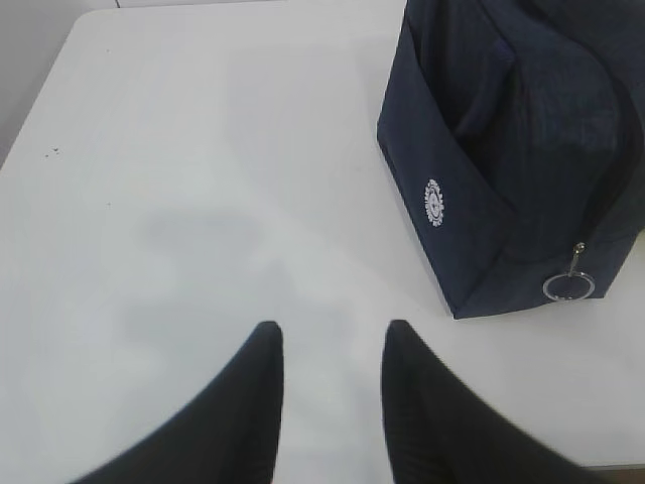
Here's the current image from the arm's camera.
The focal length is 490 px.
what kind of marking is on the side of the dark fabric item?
small round white emblem
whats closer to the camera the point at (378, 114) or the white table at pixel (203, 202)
white table at pixel (203, 202)
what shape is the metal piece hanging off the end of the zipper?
It's a round ring.
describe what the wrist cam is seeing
A dark navy fabric bag sits at the upper right of a mostly empty white tabletop, with two black gripper fingers at the bottom of the view.
